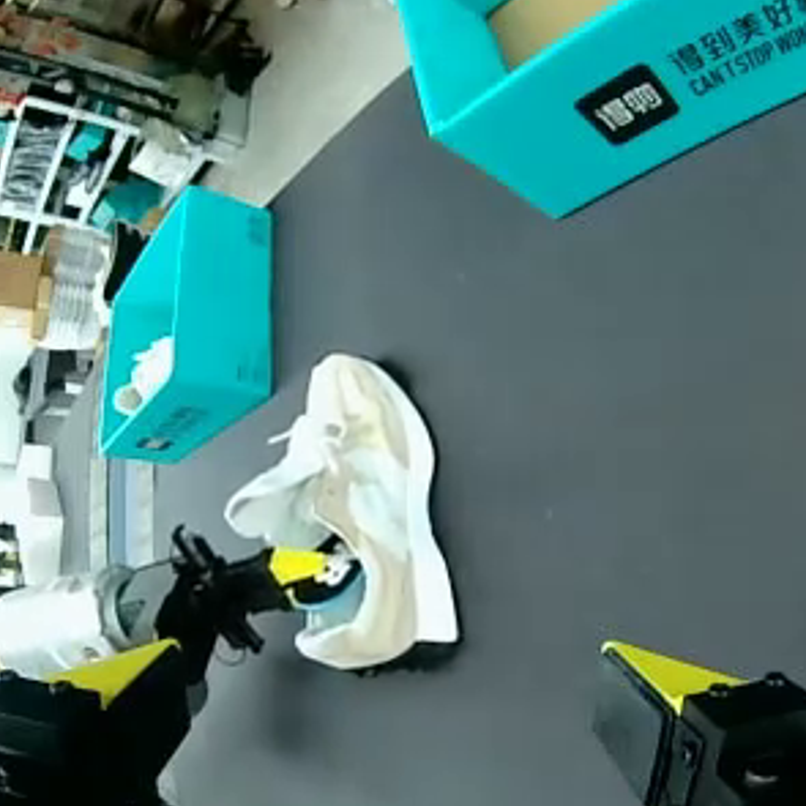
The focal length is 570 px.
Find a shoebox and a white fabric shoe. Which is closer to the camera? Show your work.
Shoebox: pixel (195, 288), depth ≈ 67.3 cm
White fabric shoe: pixel (351, 479), depth ≈ 44.7 cm
Comparison: 44.7 < 67.3
Closer to the camera: white fabric shoe
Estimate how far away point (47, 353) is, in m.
3.125
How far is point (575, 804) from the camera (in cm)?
33.9
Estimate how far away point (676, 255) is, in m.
0.338
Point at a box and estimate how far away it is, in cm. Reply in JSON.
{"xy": [6, 301], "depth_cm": 237.0}
